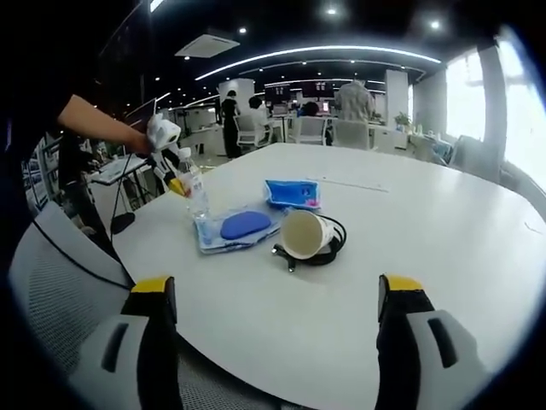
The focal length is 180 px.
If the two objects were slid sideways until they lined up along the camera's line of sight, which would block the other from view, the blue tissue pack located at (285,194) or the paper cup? The paper cup
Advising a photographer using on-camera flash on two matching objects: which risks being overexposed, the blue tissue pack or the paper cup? The paper cup
